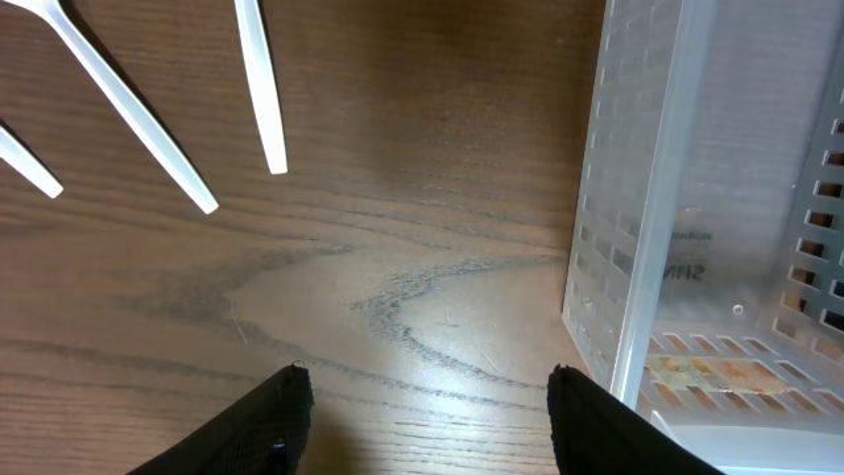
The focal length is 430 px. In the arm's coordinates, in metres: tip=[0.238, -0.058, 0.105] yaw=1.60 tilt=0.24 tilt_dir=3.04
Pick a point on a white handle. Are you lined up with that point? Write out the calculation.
White handle: at (16, 153)
Going straight down, the gripper lands at: (416, 255)
Offset right in the picture ≈ -0.184 m
Offset up in the picture ≈ 0.047 m
Picture right, in the arm's axes = (cos(yaw), sin(yaw)) = (cos(1.60), sin(1.60)) = (-0.029, 1.000)
Picture up, in the arm's axes = (-sin(yaw), cos(yaw)) = (-1.000, -0.029)
Move = offset right × picture right + offset up × picture up = -0.184 × (-0.029, 1.000) + 0.047 × (-1.000, -0.029) = (-0.042, -0.185) m
New position = tip + move = (0.238, -0.058) + (-0.042, -0.185) = (0.196, -0.243) m
Distance to move = √((-0.042)² + (-0.185)²) = 0.190 m
Lined up (within 0.02 m)? 0.190 ≥ 0.02, so no
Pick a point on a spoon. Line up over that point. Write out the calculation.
Spoon: at (141, 126)
Going straight down, the gripper lands at: (416, 255)
Offset right in the picture ≈ -0.125 m
Offset up in the picture ≈ 0.061 m
Picture right, in the arm's axes = (cos(yaw), sin(yaw)) = (cos(1.60), sin(1.60)) = (-0.029, 1.000)
Picture up, in the arm's axes = (-sin(yaw), cos(yaw)) = (-1.000, -0.029)
Move = offset right × picture right + offset up × picture up = -0.125 × (-0.029, 1.000) + 0.061 × (-1.000, -0.029) = (-0.057, -0.127) m
New position = tip + move = (0.238, -0.058) + (-0.057, -0.127) = (0.181, -0.185) m
Distance to move = √((-0.057)² + (-0.127)²) = 0.139 m
Lined up before the move (within 0.02 m)? 0.139 ≥ 0.02, so no
